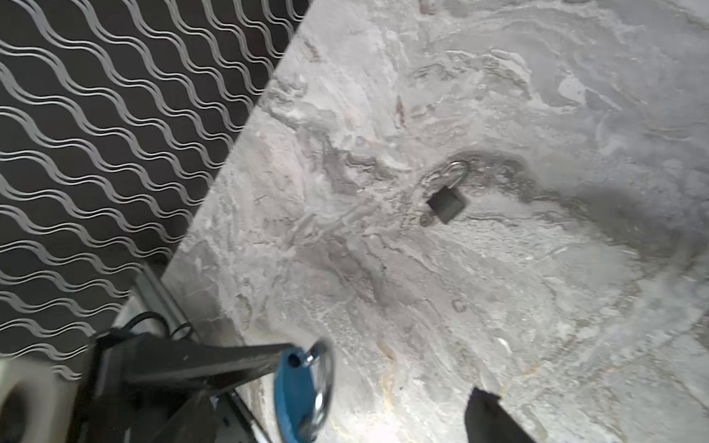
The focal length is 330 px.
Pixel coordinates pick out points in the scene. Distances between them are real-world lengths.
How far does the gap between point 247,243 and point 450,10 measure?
421mm

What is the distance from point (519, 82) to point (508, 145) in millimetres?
71

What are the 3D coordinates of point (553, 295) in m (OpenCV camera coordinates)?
(0.176, 0.061, 0.300)

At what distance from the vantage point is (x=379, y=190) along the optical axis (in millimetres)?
418

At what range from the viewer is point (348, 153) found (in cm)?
45.9

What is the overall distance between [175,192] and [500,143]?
56.2cm

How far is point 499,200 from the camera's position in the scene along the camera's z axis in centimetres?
34.6

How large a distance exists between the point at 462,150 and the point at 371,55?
0.215m

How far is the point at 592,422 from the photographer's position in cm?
26.5

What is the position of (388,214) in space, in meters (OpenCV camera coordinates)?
(0.040, -0.008, 0.402)

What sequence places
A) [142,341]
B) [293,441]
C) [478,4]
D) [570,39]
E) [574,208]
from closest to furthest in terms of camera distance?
[293,441]
[142,341]
[574,208]
[570,39]
[478,4]

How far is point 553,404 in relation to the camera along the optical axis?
278 mm

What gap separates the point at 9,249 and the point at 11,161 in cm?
12.6

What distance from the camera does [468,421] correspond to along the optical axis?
0.316 feet

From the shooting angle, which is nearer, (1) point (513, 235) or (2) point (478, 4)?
(1) point (513, 235)

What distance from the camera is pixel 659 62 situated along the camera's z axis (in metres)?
0.313

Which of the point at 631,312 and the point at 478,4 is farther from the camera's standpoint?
the point at 478,4

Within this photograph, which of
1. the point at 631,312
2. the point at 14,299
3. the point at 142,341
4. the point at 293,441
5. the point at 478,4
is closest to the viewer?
the point at 293,441

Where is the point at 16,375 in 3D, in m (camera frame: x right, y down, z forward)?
(-0.100, 0.043, 0.092)

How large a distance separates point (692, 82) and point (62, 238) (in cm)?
79.7

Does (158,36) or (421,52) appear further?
(158,36)

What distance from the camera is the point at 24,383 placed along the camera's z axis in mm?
96

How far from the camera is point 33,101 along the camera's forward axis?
0.423m
